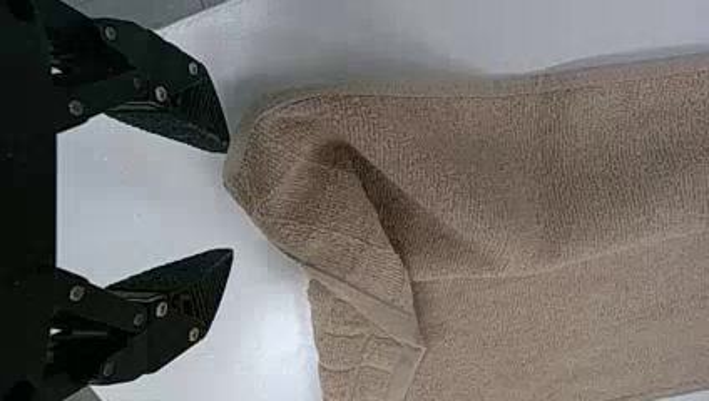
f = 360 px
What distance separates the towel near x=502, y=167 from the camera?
Estimated at 0.208 metres.

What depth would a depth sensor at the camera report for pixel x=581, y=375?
The camera is 0.265 metres from pixel x=581, y=375.

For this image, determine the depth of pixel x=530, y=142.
It's about 0.204 metres away.

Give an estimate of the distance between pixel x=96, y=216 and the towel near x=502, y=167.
roughly 0.244 metres

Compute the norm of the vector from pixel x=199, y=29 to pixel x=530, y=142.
0.187 metres or so.

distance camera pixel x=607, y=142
Roughly 0.202 metres from the viewpoint.

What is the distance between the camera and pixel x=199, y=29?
Approximately 0.183 metres.

